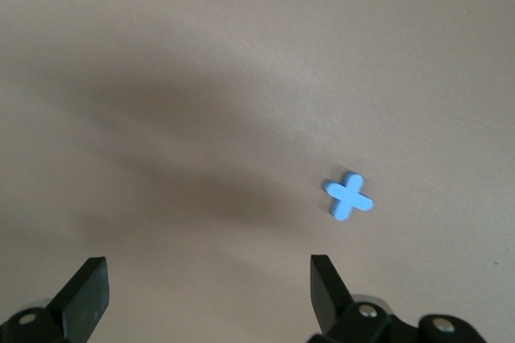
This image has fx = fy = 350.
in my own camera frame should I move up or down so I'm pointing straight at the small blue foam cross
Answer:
Up.
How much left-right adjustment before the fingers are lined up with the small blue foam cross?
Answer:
Right 80 mm.
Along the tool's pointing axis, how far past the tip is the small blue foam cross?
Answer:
Approximately 46 mm.
